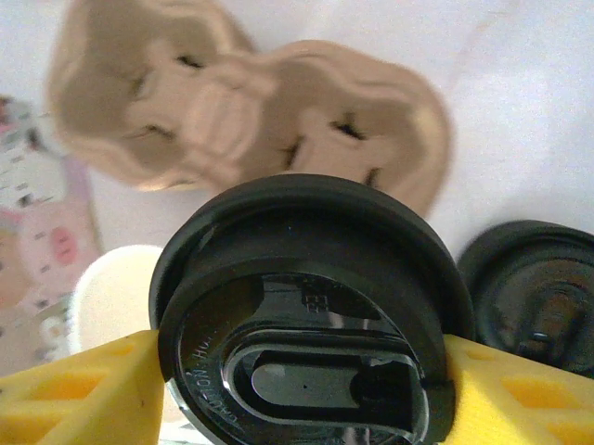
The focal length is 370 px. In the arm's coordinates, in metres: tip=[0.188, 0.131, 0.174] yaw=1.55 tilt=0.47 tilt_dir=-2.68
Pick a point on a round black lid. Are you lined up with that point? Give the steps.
Round black lid: at (306, 278)
Going straight down, the gripper lands at: (300, 352)
Gap right in the image ≈ 0.006 m
Gap up in the image ≈ 0.023 m
Image right, in the arm's axes = (cos(yaw), sin(yaw)) = (cos(1.55), sin(1.55)) = (0.021, 1.000)
Image up, in the arm's axes = (-sin(yaw), cos(yaw)) = (-1.000, 0.021)
Move = gap right × image right + gap up × image up = 0.006 × (0.021, 1.000) + 0.023 × (-1.000, 0.021) = (-0.023, 0.006) m
Goal = tip + move = (0.188, 0.131) + (-0.023, 0.006) = (0.165, 0.137) m
Length of the move = √((-0.023)² + 0.006²) = 0.024 m
Lined up (within 0.02 m)? 0.024 ≥ 0.02, so no
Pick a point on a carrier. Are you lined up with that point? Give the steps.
Carrier: at (251, 121)
Going straight down, the gripper lands at: (300, 352)
Gap right in the image ≈ -0.043 m
Gap up in the image ≈ 0.078 m
Image right, in the arm's axes = (cos(yaw), sin(yaw)) = (cos(1.55), sin(1.55)) = (0.021, 1.000)
Image up, in the arm's axes = (-sin(yaw), cos(yaw)) = (-1.000, 0.021)
Move = gap right × image right + gap up × image up = -0.043 × (0.021, 1.000) + 0.078 × (-1.000, 0.021) = (-0.079, -0.041) m
Goal = tip + move = (0.188, 0.131) + (-0.079, -0.041) = (0.109, 0.090) m
Length of the move = √((-0.079)² + (-0.041)²) = 0.089 m
Lined up (within 0.02 m)? 0.089 ≥ 0.02, so no
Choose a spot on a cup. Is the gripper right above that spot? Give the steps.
Cup: at (111, 301)
Going straight down, the gripper lands at: (300, 352)
Gap right in the image ≈ -0.111 m
Gap up in the image ≈ -0.011 m, ignoring height (the point only appears above the landing spot because of the viewpoint)
Image right, in the arm's axes = (cos(yaw), sin(yaw)) = (cos(1.55), sin(1.55)) = (0.021, 1.000)
Image up, in the arm's axes = (-sin(yaw), cos(yaw)) = (-1.000, 0.021)
Move = gap right × image right + gap up × image up = -0.111 × (0.021, 1.000) + (-0.011) × (-1.000, 0.021) = (0.009, -0.111) m
Goal = tip + move = (0.188, 0.131) + (0.009, -0.111) = (0.197, 0.020) m
Length of the move = √(0.009² + (-0.111)²) = 0.111 m
Lined up (within 0.02 m)? 0.111 ≥ 0.02, so no
